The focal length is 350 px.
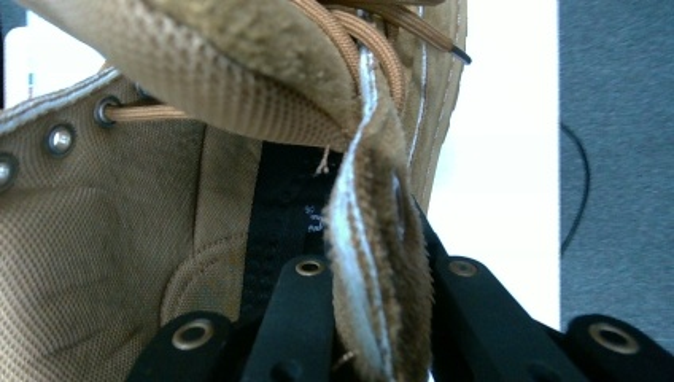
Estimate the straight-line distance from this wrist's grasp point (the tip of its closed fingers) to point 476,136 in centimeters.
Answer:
31.6

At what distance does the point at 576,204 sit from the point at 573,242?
10.0 cm

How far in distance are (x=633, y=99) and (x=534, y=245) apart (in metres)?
0.78

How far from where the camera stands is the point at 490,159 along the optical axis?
0.38m

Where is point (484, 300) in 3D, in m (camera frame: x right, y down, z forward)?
(0.028, 0.021, 0.066)

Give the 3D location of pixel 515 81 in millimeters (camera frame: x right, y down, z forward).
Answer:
(195, -118, 374)

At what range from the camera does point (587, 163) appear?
891 millimetres

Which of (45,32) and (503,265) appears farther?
(45,32)

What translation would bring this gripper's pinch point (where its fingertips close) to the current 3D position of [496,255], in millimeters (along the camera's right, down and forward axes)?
(170, 66, 273)

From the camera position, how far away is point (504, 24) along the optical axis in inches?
14.73

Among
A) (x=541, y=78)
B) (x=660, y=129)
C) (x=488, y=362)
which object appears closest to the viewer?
(x=488, y=362)

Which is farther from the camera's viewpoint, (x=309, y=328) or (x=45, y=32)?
(x=45, y=32)

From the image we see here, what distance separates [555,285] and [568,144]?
0.67 meters

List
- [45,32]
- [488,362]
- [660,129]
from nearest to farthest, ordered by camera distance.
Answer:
[488,362], [45,32], [660,129]

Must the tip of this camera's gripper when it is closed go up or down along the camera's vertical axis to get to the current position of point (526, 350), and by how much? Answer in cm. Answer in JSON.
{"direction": "down", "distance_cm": 1.9}

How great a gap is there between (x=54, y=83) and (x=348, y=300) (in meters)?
0.63

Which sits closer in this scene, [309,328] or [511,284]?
[309,328]

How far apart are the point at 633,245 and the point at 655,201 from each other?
0.407 feet

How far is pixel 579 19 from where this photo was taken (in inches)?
34.80

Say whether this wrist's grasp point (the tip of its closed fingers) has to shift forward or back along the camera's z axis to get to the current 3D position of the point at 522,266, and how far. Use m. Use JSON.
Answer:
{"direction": "forward", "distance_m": 0.269}

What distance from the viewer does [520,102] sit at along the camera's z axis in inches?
14.73

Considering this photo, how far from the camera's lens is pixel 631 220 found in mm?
876

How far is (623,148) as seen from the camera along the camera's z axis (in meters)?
0.88

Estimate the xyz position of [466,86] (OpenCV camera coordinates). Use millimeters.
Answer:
(145, -116, 385)

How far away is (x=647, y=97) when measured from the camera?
0.86m

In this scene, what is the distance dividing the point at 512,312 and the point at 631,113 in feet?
3.62

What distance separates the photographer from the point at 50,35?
0.51 metres
